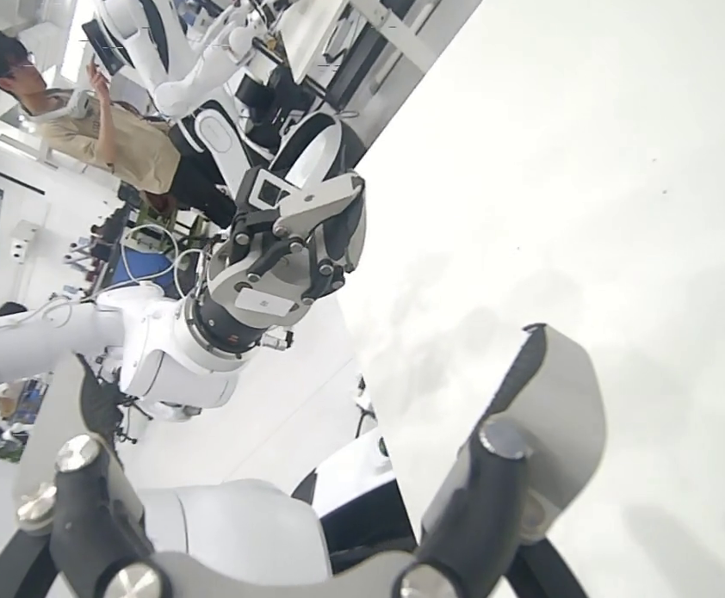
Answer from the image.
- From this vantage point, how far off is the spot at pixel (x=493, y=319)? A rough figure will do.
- ~13 inches
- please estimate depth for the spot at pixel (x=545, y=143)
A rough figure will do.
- ~15 inches
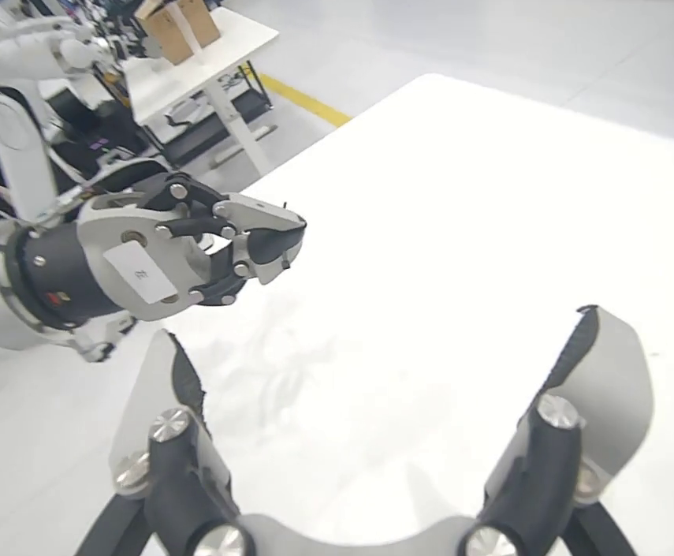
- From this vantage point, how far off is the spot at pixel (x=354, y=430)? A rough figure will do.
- ~12 inches
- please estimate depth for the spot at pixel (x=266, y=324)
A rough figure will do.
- ~16 inches
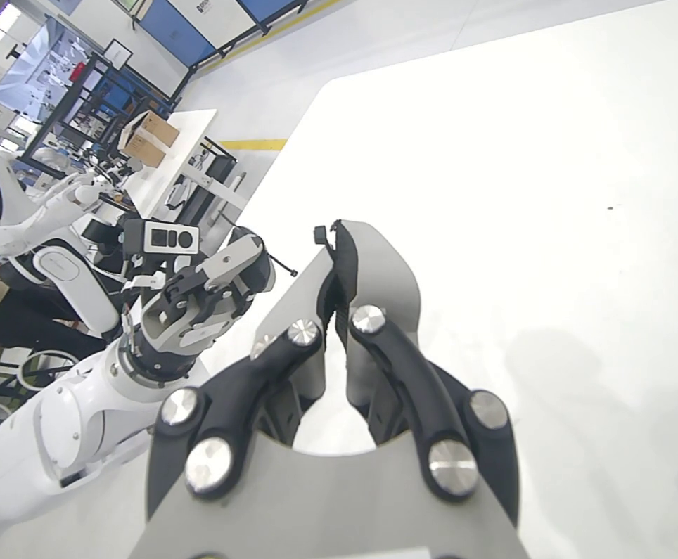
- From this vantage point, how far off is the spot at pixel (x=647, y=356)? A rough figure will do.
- ~8 inches
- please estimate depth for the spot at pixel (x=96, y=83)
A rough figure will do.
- ~125 inches
